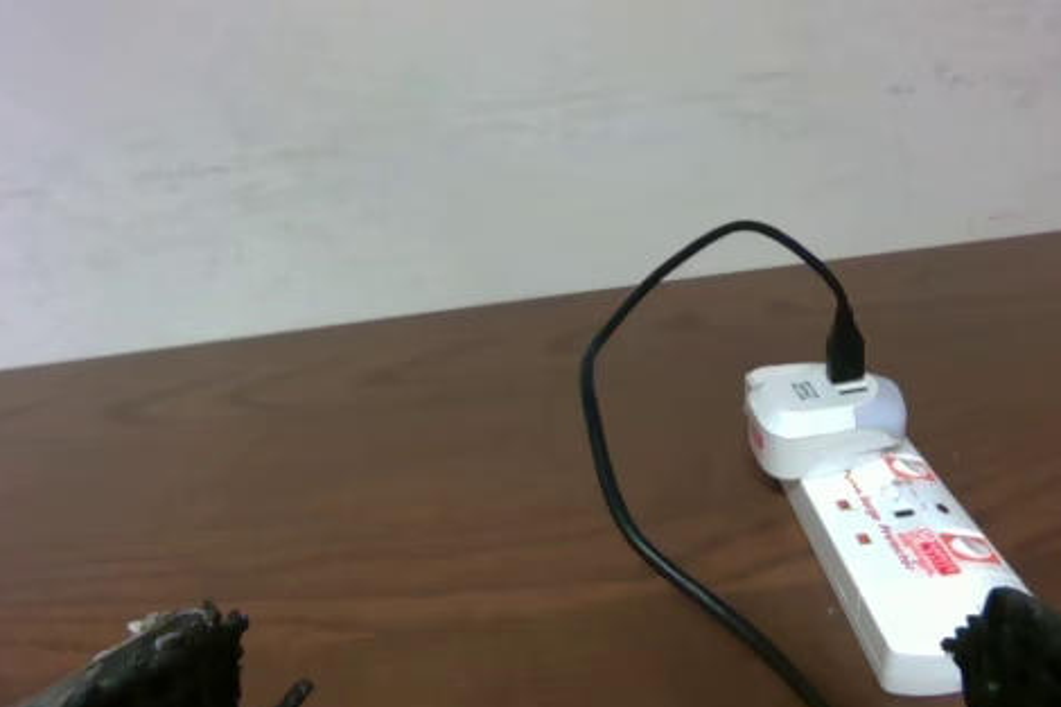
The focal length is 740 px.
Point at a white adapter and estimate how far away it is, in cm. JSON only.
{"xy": [915, 565], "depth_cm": 29.0}
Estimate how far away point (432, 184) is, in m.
0.574
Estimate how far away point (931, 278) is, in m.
0.565
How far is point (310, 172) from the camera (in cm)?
56.2
